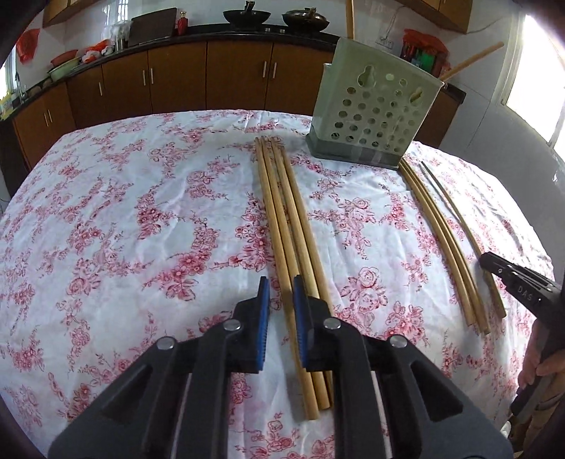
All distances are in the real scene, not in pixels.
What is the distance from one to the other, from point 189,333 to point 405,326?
14.5 centimetres

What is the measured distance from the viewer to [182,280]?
0.421 feet

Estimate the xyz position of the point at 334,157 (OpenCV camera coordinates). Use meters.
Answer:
(0.063, -0.087, 0.245)

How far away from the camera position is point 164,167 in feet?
0.648

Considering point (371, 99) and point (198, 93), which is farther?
point (198, 93)

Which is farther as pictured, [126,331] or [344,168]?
[344,168]

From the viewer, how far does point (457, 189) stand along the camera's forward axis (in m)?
0.282

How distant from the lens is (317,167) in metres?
0.230

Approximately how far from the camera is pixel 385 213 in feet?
0.656

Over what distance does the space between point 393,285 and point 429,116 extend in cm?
182.5

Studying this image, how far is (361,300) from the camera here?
0.455 feet

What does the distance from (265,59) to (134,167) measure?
1.208 meters

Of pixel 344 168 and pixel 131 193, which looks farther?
pixel 344 168

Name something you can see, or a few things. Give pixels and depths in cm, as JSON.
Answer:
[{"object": "pale green perforated holder", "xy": [374, 109], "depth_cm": 19.4}]

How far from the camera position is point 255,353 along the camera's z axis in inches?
2.45

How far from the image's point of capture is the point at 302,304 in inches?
3.45

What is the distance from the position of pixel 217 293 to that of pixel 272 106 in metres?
1.385

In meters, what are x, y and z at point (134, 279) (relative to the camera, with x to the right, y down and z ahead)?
(-0.101, 0.034, 0.121)
